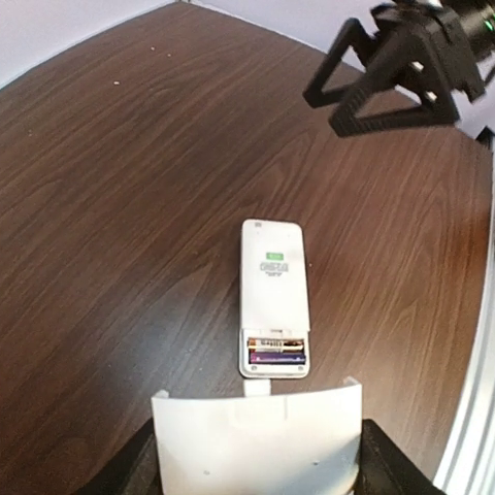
Does the white remote control surpass 12 cm in width? Return JSON.
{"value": false}
So how far away from us is the white remote control in this picture (centimetres)? Return JSON.
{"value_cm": 27}
